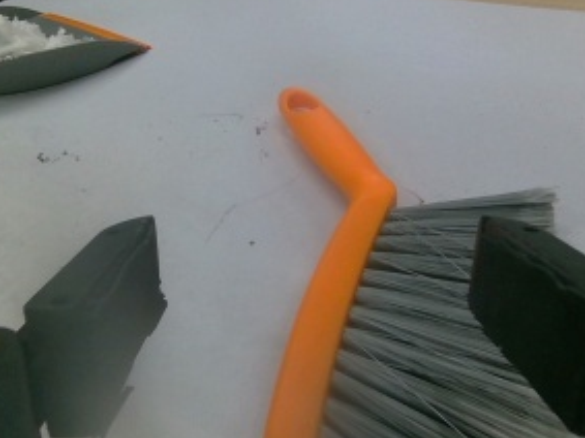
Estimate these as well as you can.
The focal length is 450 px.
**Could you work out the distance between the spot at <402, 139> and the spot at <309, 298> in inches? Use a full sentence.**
As the crow flies, the spot at <402, 139> to the spot at <309, 298> is 4.7 in.

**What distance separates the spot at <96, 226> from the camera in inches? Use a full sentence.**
The camera is separated from the spot at <96, 226> by 8.3 in.

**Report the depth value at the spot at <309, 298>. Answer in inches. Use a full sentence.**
Looking through the camera, the spot at <309, 298> is about 5.9 in away.

